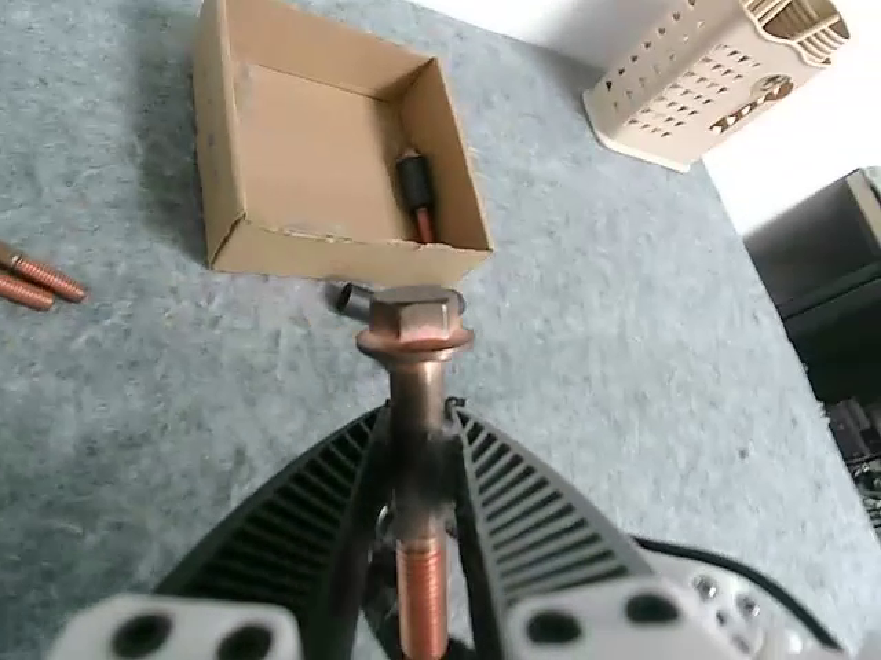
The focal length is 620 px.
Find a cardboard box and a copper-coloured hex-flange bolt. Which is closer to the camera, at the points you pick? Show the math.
Cardboard box: at (310, 103), depth ≈ 40.9 cm
Copper-coloured hex-flange bolt: at (14, 260), depth ≈ 26.3 cm
Comparison: 26.3 < 40.9
Closer: copper-coloured hex-flange bolt
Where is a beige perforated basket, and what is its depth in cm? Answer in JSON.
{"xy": [720, 61], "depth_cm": 51.8}
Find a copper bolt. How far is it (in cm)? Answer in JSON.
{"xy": [19, 292], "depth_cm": 26.2}
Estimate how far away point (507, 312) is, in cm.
42.8
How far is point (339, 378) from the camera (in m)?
0.335
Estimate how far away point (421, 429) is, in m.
0.112
